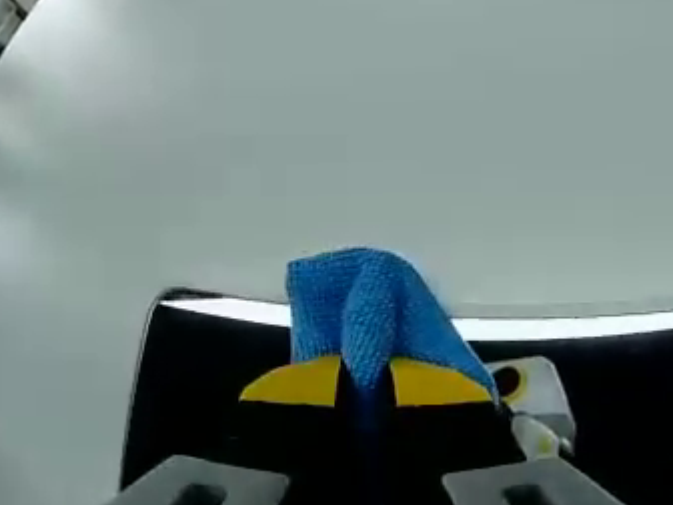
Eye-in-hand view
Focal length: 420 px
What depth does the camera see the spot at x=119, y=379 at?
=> approximately 18.4 centimeters
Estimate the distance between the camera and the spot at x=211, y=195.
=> approximately 19.9 centimeters
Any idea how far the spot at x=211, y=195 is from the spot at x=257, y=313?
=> approximately 6.9 centimeters
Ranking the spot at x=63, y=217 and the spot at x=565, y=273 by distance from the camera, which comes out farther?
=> the spot at x=63, y=217
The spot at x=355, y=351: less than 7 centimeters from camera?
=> no
